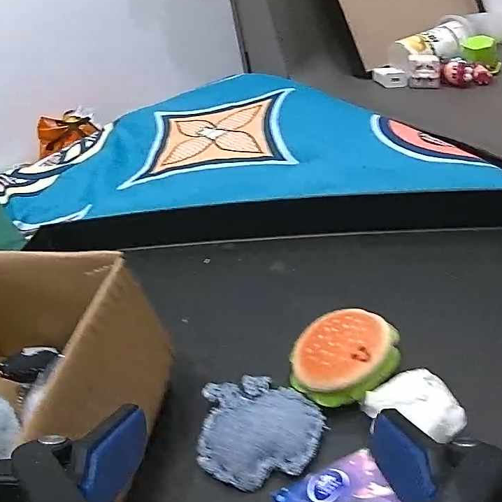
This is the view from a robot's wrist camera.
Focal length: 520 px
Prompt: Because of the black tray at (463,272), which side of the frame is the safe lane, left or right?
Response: Left

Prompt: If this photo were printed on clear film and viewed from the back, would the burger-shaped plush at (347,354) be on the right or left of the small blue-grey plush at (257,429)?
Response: Left

